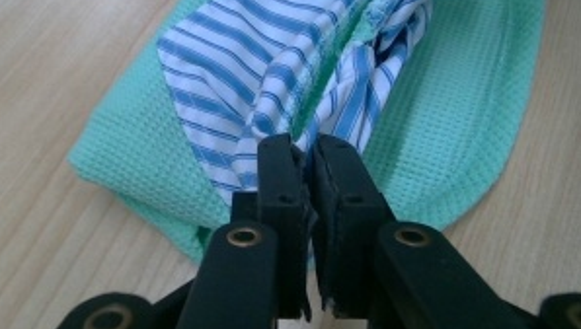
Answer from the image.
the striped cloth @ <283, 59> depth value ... 0.131 meters
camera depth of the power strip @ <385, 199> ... Power strip not visible
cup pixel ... No cup in this image
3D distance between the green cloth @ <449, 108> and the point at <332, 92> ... 0.064 meters
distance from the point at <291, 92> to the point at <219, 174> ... 0.033 meters
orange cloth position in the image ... Not in the image
